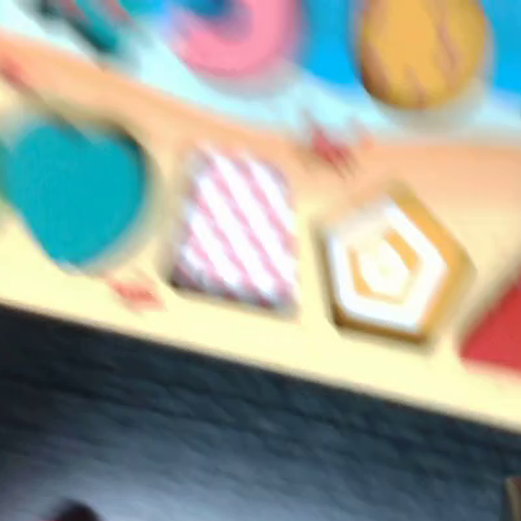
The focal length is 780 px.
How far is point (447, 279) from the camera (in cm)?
18.7
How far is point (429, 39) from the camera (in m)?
0.17
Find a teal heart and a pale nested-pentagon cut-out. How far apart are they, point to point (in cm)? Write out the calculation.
Teal heart: pixel (73, 181), depth ≈ 20.0 cm
Pale nested-pentagon cut-out: pixel (396, 266), depth ≈ 18.9 cm
Gap in the image plane ≈ 8.4 cm
Depth gap = 20.0 - 18.9 = 1.1 cm
Total distance = √(gap in the image plane² + depth gap²) = √(8.4² + 1.1²) = 8.5 cm
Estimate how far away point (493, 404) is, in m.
0.19
